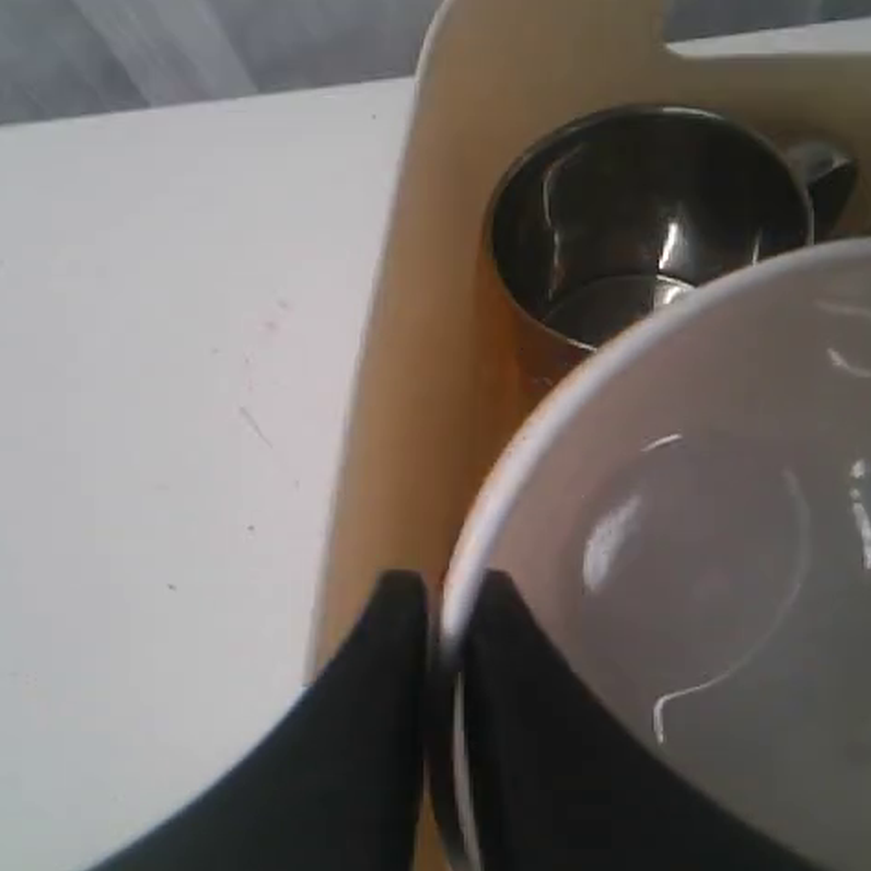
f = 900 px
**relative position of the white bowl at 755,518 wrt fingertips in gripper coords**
5cm to the right, 0cm up, 3cm forward

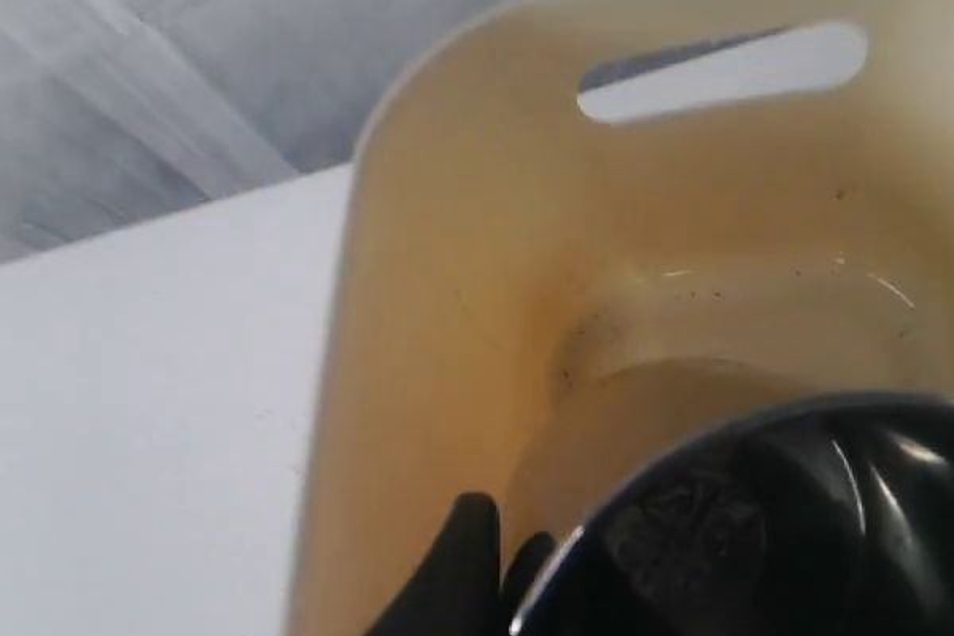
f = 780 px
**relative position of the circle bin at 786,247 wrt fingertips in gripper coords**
10cm to the right, 1cm up, 17cm forward

